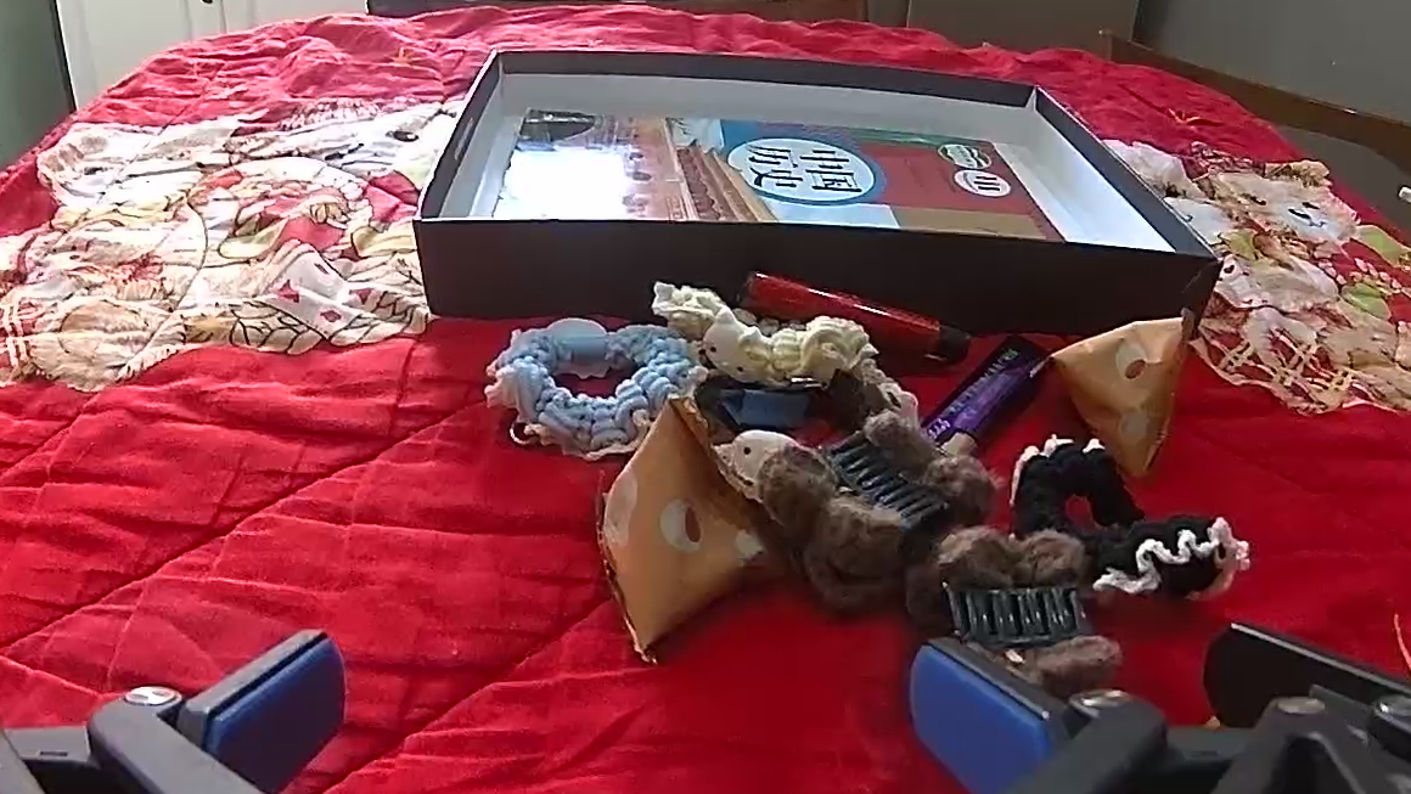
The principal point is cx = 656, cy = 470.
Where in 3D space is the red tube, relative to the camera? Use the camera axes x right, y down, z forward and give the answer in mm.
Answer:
45, -43, 300
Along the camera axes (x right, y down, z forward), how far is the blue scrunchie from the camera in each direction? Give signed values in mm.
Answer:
-14, 1, 263
